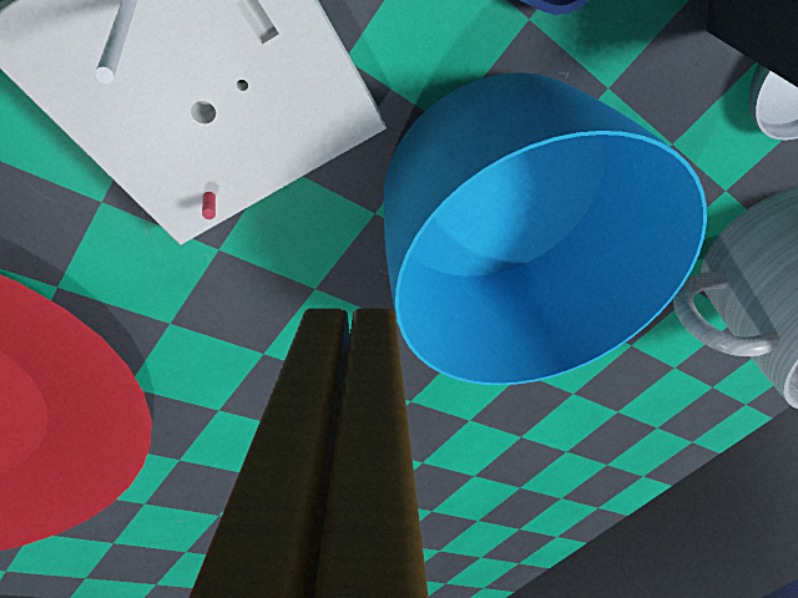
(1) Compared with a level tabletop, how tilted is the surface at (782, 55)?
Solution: Around 90°
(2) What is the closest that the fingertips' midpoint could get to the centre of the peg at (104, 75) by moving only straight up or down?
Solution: Around 4.7 centimetres
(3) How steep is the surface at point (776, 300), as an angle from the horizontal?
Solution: Around 88°
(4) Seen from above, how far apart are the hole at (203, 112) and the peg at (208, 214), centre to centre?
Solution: Around 3.6 centimetres
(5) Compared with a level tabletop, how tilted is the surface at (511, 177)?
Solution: Around 0°
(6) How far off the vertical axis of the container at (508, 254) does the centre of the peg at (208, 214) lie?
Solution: Around 13.3 centimetres
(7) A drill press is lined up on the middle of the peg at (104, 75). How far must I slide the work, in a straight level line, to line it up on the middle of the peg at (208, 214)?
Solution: Around 7.7 centimetres
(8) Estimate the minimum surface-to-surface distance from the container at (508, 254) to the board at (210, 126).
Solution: Around 1.4 centimetres
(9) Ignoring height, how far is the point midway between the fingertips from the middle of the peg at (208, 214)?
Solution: Around 8.0 centimetres
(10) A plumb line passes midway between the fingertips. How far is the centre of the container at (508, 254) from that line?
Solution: Around 13.2 centimetres
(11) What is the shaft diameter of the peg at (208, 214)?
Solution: Around 0.5 centimetres
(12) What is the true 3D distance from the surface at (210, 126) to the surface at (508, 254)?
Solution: Around 16.6 centimetres
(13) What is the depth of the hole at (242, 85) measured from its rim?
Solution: Around 0.7 centimetres
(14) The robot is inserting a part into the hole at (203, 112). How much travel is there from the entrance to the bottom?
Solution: Around 0.9 centimetres
